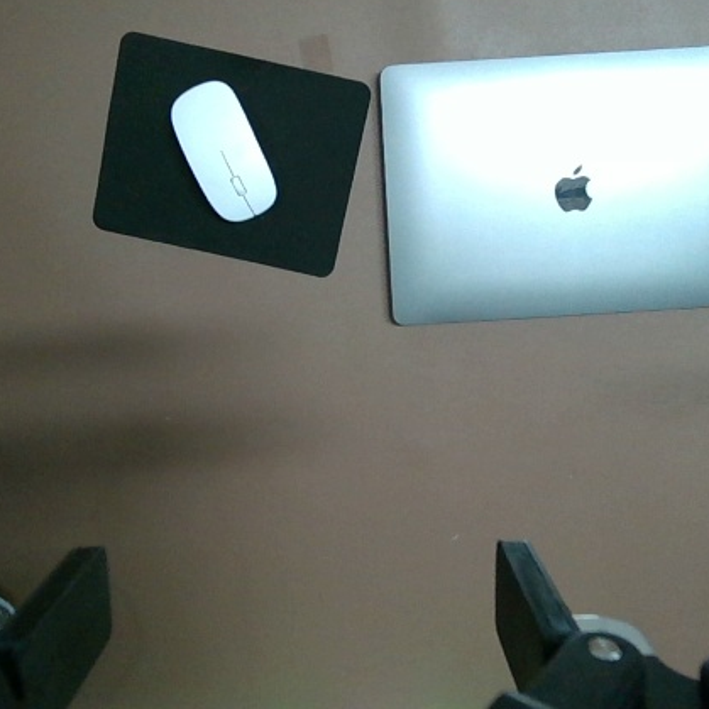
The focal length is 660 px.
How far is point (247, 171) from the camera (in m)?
0.522
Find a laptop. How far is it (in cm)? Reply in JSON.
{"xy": [562, 185], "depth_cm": 53.6}
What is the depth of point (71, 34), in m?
0.524
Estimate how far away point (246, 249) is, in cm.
55.2
